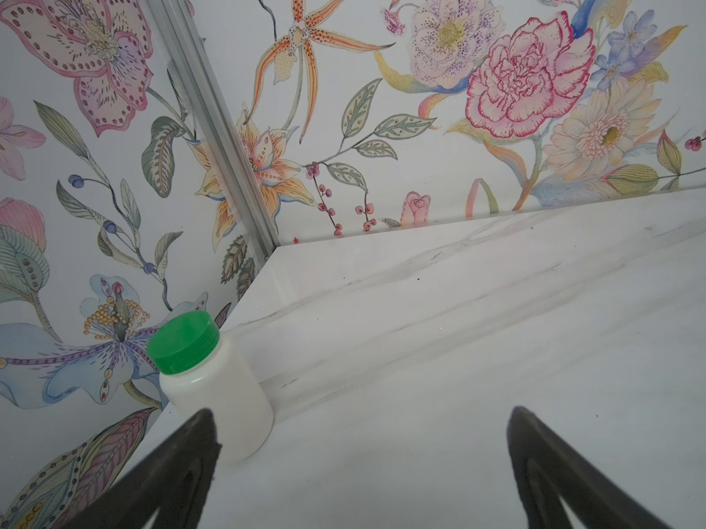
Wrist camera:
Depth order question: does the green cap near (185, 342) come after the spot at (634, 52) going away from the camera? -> no
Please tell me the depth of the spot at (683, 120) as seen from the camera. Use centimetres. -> About 37.6 centimetres.
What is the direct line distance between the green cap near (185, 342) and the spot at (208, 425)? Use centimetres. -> Just about 11.2 centimetres.
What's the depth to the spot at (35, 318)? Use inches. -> Somewhere near 10.2 inches.
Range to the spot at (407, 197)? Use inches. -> Close to 19.4 inches.
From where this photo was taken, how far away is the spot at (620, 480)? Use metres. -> Roughly 0.166 metres from the viewpoint.
